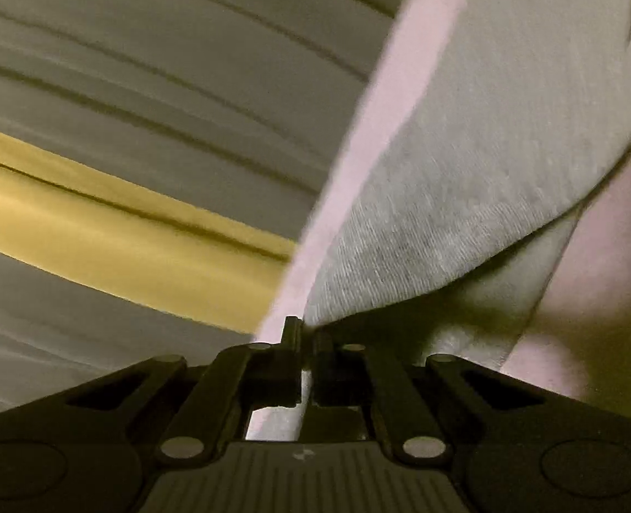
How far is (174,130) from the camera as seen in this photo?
0.908m

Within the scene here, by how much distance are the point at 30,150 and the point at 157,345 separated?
642 mm

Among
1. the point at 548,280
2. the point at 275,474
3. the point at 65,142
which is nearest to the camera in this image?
the point at 275,474

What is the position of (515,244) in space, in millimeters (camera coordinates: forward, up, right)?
(175, 4, 94)

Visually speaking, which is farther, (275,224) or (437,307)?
(275,224)

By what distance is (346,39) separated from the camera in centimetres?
96.2

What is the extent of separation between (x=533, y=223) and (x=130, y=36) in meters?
0.950

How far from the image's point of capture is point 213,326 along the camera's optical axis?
1.123 m

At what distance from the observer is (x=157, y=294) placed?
3.373 ft

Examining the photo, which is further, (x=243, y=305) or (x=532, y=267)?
(x=243, y=305)

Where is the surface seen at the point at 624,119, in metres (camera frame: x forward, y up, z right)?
(0.130, 0.056, 0.134)

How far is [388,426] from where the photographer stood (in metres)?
0.064

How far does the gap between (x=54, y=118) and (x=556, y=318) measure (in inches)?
40.06

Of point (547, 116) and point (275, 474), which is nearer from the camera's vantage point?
point (275, 474)

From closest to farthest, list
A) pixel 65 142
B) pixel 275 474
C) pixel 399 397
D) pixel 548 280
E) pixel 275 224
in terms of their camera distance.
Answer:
pixel 275 474 → pixel 399 397 → pixel 548 280 → pixel 65 142 → pixel 275 224

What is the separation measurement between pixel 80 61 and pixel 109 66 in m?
0.074

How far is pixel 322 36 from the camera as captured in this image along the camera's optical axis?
0.939 meters

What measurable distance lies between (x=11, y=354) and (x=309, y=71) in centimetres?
117.7

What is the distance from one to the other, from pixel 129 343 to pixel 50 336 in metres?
0.240

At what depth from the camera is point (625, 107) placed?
5.12 inches

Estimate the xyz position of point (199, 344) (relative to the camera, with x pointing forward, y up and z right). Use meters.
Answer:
(1.137, -0.259, -0.335)

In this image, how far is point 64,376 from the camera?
1.023 meters

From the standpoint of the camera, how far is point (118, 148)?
0.873 m
